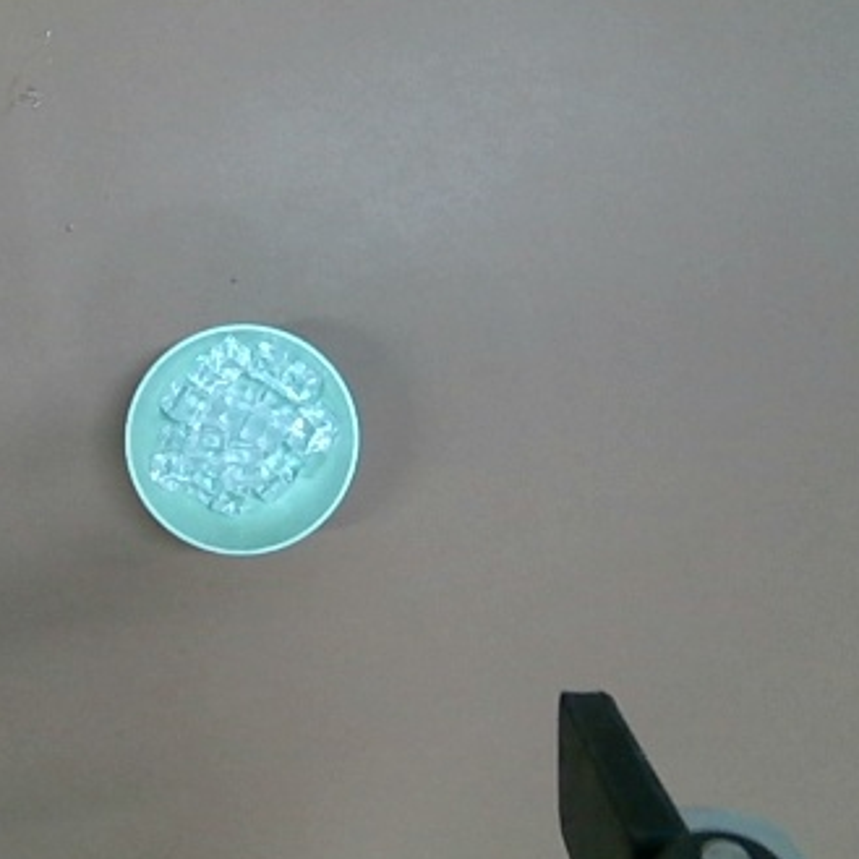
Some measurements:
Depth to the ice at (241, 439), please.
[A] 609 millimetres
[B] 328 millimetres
[A] 609 millimetres
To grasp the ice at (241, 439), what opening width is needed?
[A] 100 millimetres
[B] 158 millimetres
[A] 100 millimetres
